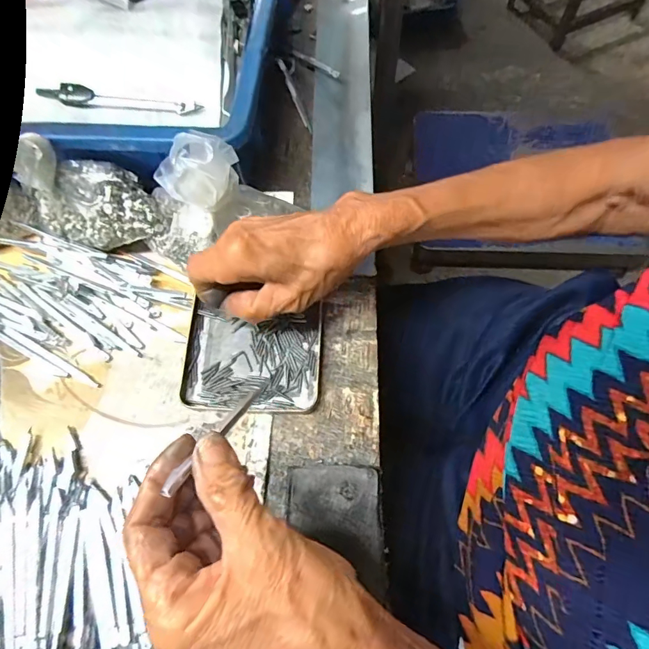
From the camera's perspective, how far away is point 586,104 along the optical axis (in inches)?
49.97

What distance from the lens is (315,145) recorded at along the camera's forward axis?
393 mm

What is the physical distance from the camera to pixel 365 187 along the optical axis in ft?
1.22

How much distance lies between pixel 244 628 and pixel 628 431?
20.3 cm

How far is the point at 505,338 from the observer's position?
40.1 centimetres

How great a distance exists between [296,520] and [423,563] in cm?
14.6

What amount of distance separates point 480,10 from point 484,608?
5.591 feet

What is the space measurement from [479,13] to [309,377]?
1.61 meters

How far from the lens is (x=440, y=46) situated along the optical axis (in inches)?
53.69

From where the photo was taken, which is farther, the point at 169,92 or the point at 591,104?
the point at 591,104

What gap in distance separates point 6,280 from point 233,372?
0.21 meters

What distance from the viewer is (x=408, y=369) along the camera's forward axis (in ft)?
1.42

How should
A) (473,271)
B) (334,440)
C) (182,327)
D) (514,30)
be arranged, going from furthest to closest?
(514,30), (473,271), (182,327), (334,440)

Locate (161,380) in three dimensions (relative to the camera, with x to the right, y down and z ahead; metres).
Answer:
(-0.119, 0.041, 0.319)

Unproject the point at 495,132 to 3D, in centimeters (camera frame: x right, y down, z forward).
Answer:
(42.4, -47.5, 108.3)

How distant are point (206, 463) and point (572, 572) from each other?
0.20 m

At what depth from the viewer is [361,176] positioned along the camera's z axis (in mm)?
373

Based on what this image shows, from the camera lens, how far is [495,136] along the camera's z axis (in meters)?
1.08

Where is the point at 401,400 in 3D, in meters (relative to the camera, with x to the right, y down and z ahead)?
(0.074, 0.073, 0.420)

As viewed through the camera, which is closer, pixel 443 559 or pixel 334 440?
pixel 334 440

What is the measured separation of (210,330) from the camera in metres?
0.33

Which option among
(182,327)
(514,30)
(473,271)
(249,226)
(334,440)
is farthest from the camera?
(514,30)

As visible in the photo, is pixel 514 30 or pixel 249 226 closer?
pixel 249 226
